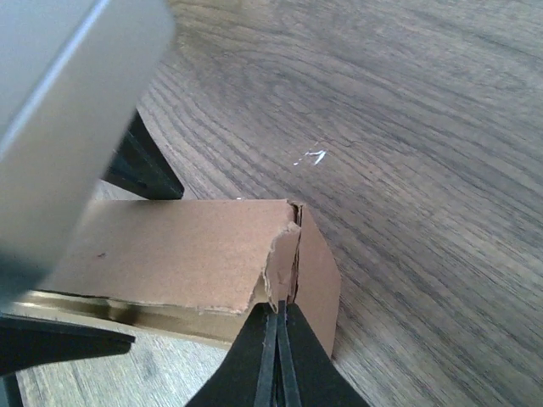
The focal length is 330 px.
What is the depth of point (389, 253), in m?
0.187
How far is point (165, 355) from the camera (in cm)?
20.3
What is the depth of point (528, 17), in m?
0.226
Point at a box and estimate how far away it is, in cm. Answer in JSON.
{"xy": [178, 267], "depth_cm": 9.9}
